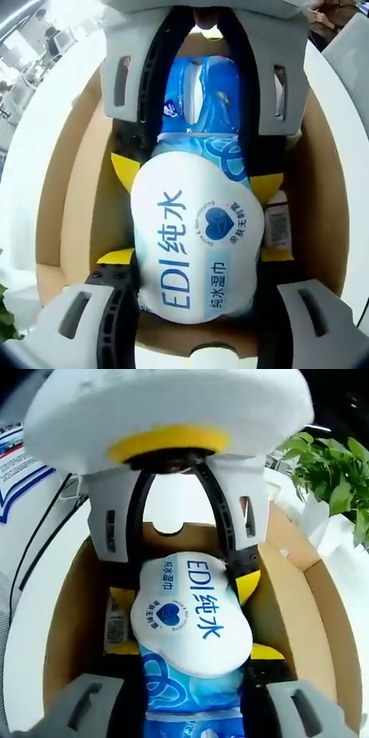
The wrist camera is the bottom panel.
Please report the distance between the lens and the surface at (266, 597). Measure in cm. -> 11.3
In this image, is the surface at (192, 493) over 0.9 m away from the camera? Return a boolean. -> false
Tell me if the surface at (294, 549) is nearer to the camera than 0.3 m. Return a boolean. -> true
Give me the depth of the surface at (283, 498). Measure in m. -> 0.576
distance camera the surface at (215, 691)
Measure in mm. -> 63
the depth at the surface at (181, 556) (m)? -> 0.138
